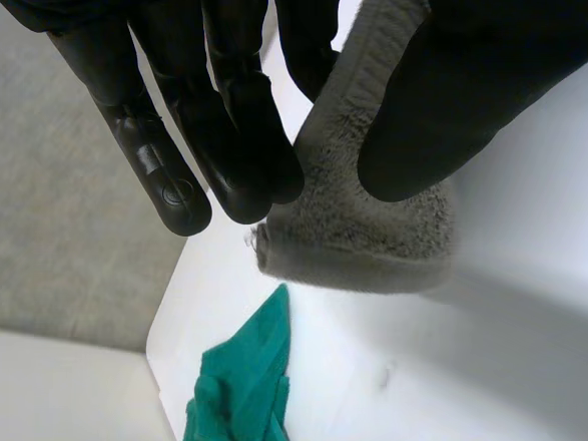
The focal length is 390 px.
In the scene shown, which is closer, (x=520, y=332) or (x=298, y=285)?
(x=520, y=332)

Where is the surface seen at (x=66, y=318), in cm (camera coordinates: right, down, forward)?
(-42.2, 18.2, 71.8)

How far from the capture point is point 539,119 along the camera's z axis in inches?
11.06

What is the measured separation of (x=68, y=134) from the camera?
66.5 cm

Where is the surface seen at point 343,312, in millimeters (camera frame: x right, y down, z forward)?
(48, 89, 381)

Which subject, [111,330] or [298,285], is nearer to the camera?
[298,285]

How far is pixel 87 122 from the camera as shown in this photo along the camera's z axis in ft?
2.22

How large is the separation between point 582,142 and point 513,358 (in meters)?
0.15

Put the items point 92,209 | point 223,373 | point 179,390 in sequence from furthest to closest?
1. point 92,209
2. point 179,390
3. point 223,373

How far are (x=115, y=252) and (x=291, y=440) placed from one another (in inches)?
20.45

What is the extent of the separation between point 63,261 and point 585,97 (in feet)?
2.50

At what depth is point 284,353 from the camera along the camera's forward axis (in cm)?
42.6

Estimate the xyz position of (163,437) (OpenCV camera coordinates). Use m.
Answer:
(-0.185, 0.308, 0.547)

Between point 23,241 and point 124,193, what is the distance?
182mm

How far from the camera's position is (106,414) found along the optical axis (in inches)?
21.67

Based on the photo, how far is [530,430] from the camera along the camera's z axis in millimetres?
222

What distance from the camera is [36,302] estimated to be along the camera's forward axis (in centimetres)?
68.7

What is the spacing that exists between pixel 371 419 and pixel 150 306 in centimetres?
60.0

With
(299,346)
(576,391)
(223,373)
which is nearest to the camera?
(576,391)

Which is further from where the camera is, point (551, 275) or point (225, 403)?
point (225, 403)

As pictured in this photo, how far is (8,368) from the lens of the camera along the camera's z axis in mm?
569

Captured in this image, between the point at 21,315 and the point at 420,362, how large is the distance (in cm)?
69.5

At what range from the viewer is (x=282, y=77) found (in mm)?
696
